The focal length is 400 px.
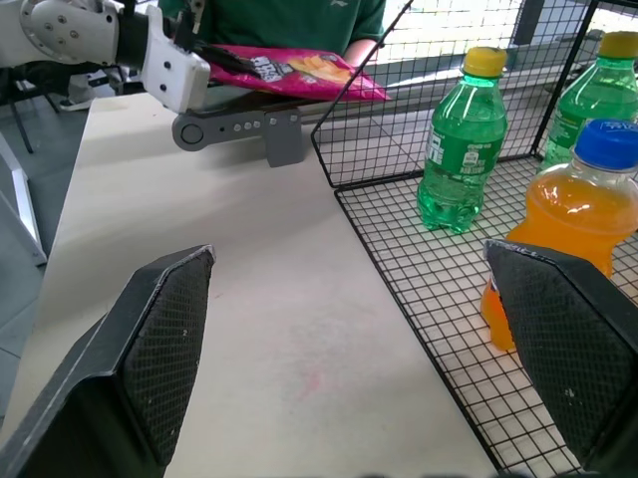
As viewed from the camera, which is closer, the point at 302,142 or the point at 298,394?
the point at 298,394

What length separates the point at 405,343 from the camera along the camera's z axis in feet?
0.948

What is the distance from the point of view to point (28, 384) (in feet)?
0.868

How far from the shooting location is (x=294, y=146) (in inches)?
19.09

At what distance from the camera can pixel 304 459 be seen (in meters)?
0.227

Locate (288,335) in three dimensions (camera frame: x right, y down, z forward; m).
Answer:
(-0.018, 0.073, 0.295)

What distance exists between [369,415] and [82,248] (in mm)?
301

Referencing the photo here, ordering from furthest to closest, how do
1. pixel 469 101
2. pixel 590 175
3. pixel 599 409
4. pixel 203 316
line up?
pixel 469 101 > pixel 590 175 > pixel 203 316 > pixel 599 409

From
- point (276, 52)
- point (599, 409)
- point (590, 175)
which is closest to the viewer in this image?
point (599, 409)

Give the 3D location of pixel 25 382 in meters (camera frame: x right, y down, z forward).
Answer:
(-0.197, 0.100, 0.266)

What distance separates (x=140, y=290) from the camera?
0.232ft

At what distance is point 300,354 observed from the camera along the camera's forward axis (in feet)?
0.926

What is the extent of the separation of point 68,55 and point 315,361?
33.2cm

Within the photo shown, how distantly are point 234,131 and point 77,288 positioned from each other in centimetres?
22.9

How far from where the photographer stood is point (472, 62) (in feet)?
1.038

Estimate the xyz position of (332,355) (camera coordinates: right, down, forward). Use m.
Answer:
(0.014, 0.084, 0.281)

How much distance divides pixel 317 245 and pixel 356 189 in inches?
4.12

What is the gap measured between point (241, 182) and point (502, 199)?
0.291m

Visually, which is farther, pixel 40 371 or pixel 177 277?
pixel 40 371

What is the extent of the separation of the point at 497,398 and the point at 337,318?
12.3cm

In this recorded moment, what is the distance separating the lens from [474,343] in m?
0.287

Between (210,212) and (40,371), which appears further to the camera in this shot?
(210,212)

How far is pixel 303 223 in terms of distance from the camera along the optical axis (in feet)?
1.308
